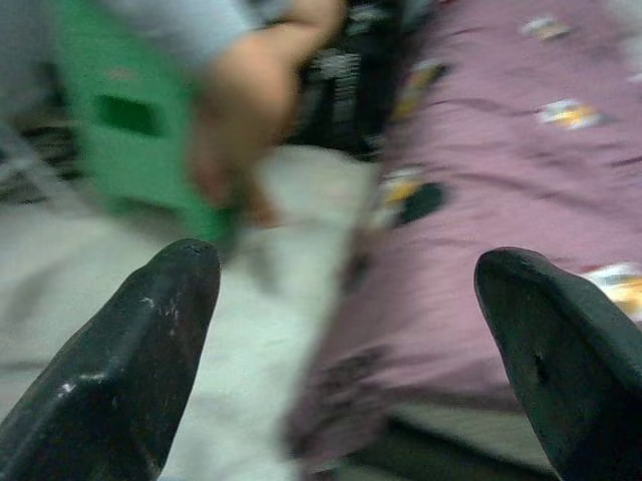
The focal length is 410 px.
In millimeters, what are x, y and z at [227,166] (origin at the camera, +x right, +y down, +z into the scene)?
(-204, -161, 867)

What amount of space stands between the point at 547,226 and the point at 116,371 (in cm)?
57.2

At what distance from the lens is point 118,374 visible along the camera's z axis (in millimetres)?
55

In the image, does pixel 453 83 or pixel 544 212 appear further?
pixel 453 83

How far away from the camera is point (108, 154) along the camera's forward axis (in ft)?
3.090

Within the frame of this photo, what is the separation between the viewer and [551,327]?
0.070 metres

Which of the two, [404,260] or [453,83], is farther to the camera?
[453,83]

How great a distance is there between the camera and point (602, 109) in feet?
2.722

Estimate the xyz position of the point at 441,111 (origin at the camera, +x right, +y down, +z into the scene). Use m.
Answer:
(0.229, -0.251, 0.776)

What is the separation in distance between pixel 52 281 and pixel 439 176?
0.863m

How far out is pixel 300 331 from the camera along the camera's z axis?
89.3 cm

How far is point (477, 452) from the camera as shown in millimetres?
520

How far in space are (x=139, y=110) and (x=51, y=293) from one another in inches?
17.55

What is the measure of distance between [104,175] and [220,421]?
2.116 ft

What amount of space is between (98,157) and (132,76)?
0.771ft

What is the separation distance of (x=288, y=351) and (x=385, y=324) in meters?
0.439

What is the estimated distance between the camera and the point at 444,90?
0.835m

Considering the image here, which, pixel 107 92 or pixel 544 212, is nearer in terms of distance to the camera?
pixel 544 212

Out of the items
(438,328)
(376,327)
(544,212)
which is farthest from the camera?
(544,212)

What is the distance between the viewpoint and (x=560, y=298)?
0.226 feet

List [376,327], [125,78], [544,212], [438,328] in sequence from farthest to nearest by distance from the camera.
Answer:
[125,78], [544,212], [376,327], [438,328]

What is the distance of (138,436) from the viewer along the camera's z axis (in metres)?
0.062

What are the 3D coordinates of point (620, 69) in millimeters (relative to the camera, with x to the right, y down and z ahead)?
(710, -413, 960)
